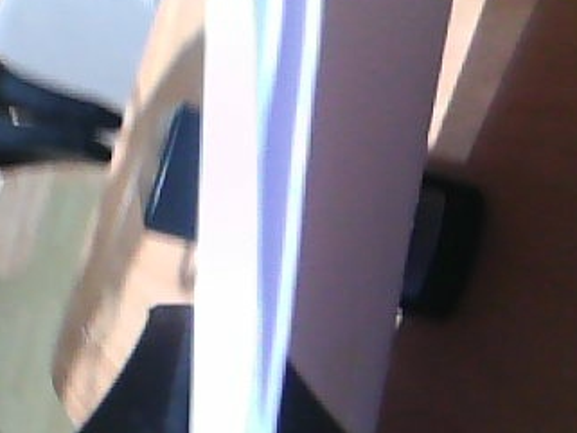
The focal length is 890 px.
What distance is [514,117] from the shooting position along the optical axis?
0.819 ft

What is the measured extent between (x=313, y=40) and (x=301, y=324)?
0.266 ft

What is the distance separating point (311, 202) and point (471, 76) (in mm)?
129

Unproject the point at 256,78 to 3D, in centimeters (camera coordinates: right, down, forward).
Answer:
(-0.3, -1.3, 8.4)

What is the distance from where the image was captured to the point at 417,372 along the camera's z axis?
255mm

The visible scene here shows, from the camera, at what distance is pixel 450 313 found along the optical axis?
25.1cm

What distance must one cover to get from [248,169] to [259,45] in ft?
0.04

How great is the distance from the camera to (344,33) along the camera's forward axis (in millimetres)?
154

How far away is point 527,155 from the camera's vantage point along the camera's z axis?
9.59 inches

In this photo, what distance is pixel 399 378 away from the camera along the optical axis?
0.849 feet

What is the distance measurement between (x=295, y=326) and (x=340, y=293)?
2.0cm

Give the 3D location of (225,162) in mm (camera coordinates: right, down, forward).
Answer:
(-6, -6, 91)

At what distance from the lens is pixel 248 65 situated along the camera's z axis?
8.5 cm

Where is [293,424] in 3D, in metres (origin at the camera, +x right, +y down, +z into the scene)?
(0.000, 0.020, 0.087)

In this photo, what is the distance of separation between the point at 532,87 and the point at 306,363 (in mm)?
122

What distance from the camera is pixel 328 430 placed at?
3.41 inches

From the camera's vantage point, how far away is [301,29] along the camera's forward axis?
85mm

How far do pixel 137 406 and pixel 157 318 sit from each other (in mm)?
22
